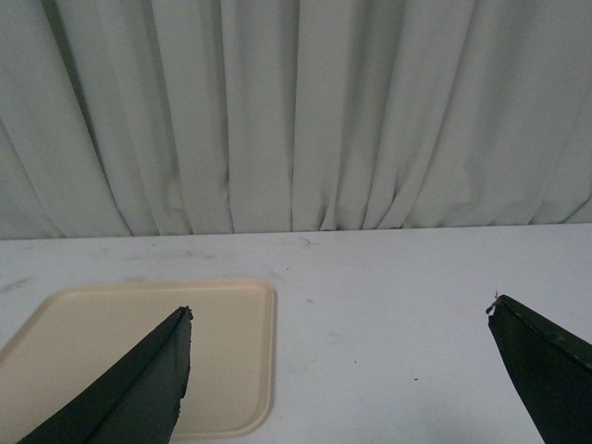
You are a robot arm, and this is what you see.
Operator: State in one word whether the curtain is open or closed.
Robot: Closed
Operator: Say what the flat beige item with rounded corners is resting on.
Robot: the white marbled surface
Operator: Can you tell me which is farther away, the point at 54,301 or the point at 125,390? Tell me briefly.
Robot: The point at 54,301 is more distant.
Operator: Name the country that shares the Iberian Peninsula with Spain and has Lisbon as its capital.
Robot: Portugal shares the Iberian Peninsula with Spain and has Lisbon as its capital.
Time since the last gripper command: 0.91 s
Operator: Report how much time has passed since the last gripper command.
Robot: 0.91 s
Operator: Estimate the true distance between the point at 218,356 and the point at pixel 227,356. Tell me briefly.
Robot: Just about 0.9 cm.
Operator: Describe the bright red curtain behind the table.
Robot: The curtain behind the table is not bright red but pale grey.
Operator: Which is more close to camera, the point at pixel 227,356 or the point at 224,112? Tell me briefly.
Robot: The closer one is the point at pixel 227,356.
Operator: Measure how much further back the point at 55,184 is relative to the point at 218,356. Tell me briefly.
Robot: It's 14.9 cm deeper.
